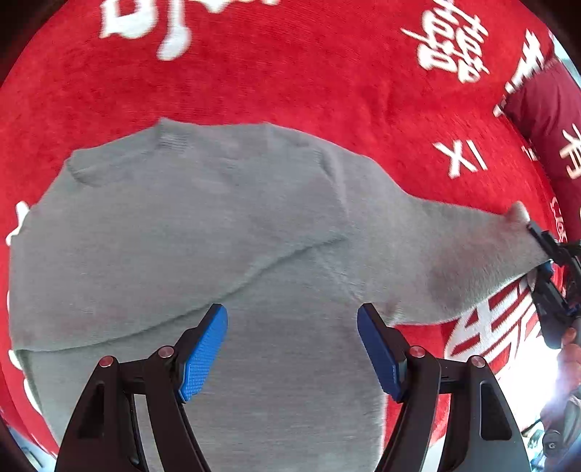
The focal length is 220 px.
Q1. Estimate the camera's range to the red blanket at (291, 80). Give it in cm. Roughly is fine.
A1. 20cm

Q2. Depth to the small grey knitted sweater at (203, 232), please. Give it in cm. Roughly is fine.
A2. 16cm

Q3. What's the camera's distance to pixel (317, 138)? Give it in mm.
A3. 203mm

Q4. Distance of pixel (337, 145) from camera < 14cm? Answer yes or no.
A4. no

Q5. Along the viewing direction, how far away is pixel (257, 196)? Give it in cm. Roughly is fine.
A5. 17cm

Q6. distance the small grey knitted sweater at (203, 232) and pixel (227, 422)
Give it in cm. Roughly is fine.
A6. 15cm

